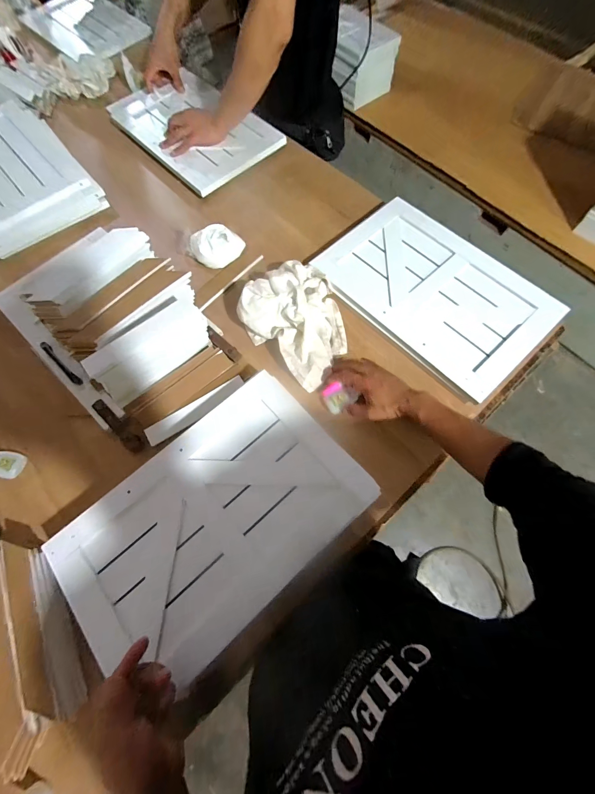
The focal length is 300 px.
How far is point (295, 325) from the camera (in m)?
0.546
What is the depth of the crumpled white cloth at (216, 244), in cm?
66.0
